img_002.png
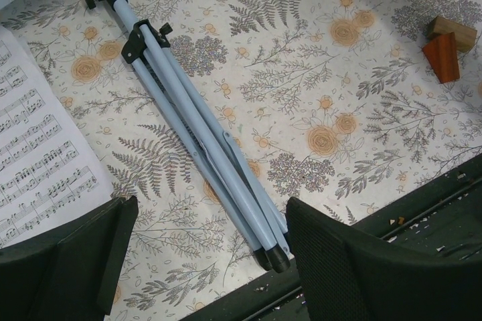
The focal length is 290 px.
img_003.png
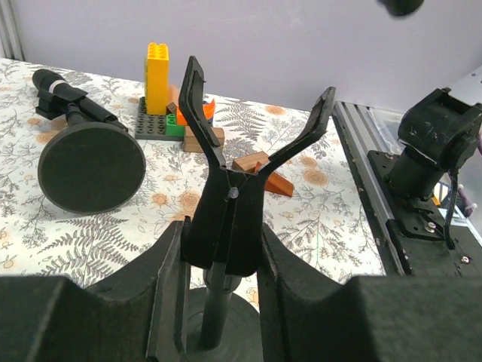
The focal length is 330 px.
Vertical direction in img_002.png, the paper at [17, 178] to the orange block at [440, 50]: up.
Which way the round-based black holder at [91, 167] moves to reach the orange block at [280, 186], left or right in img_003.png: right.
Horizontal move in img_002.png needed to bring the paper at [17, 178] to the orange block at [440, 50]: right.
